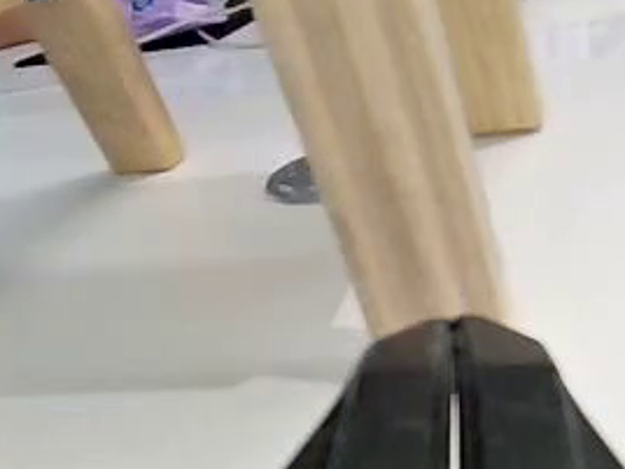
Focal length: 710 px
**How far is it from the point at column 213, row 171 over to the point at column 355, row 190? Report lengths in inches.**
Around 8.7 inches, point to point.

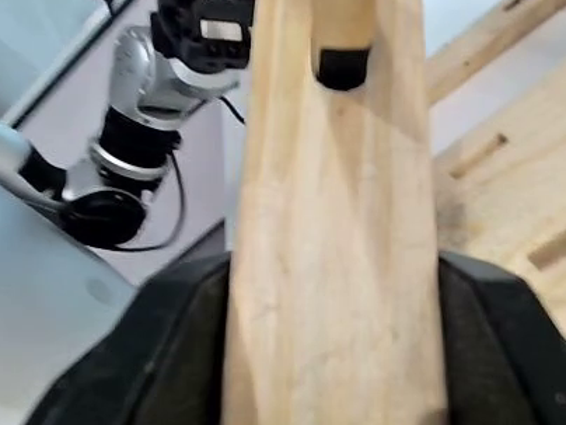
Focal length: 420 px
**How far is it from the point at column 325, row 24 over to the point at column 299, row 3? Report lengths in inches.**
Around 1.2 inches, point to point.

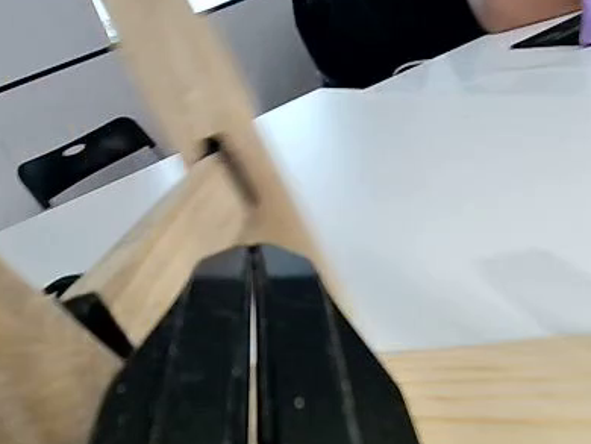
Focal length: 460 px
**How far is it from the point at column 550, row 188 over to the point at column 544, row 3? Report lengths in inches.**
Around 25.1 inches, point to point.

